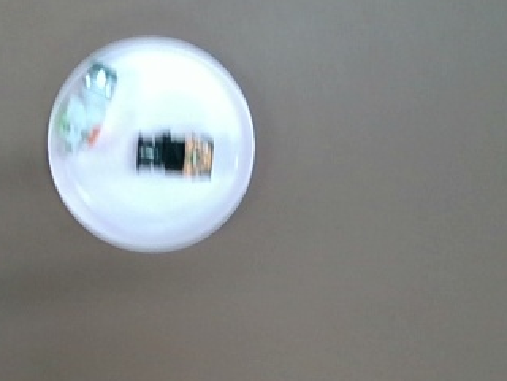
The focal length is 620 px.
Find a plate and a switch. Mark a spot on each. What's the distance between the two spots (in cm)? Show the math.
Plate: pixel (129, 216), depth ≈ 57.4 cm
Switch: pixel (175, 154), depth ≈ 54.9 cm
Difference across the image ≈ 6.9 cm
Depth difference = 57.4 - 54.9 = 2.5 cm
Distance = sqrt(difference across the image^2 + depth difference^2) = sqrt(6.9^2 + 2.5^2) = 7.3 cm
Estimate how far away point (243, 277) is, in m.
0.589
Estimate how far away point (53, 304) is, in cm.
60.1
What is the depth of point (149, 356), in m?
0.611
